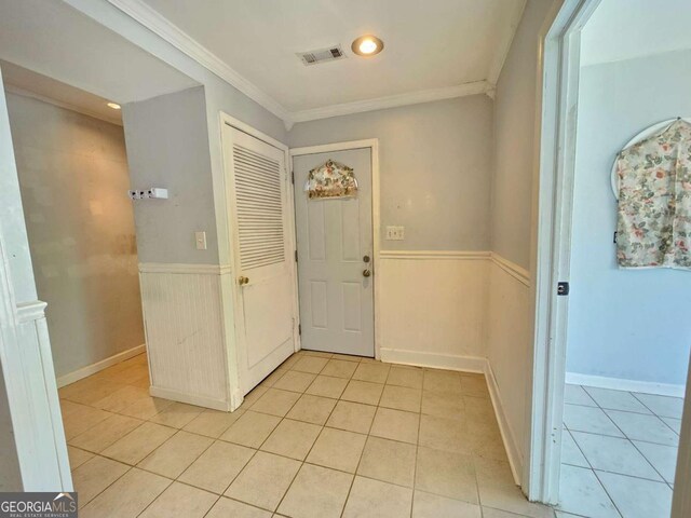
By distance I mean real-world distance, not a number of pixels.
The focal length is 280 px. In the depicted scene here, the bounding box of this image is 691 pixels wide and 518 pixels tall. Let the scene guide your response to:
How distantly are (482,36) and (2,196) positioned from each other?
2279 millimetres

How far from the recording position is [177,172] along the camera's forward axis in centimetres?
186

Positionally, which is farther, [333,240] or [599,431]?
[333,240]

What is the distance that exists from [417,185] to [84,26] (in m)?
2.11

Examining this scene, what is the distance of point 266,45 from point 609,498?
2831 millimetres

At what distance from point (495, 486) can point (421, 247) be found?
5.21ft

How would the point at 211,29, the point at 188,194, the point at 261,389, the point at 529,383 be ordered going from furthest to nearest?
the point at 261,389 > the point at 188,194 > the point at 211,29 > the point at 529,383

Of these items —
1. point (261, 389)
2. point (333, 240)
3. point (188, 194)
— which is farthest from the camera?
point (333, 240)

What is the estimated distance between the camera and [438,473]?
4.63ft

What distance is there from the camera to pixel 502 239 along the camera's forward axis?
1.82m

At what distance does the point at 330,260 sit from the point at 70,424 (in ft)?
7.00

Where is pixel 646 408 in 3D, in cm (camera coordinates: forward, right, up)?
(181, 193, -96)

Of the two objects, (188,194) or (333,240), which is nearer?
(188,194)

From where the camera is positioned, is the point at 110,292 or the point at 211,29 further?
the point at 110,292

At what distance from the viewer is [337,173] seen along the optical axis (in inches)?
98.9

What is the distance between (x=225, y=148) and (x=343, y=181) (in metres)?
1.01

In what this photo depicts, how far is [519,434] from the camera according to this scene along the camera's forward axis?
4.52 feet

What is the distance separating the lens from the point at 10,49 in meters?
1.36

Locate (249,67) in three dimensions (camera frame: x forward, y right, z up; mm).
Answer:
(1846, -626, 1256)

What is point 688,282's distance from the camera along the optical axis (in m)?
1.82

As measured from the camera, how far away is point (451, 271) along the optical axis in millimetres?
2355

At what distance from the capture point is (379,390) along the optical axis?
2145 mm

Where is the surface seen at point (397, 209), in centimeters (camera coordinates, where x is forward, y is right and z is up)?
(242, 45, 42)
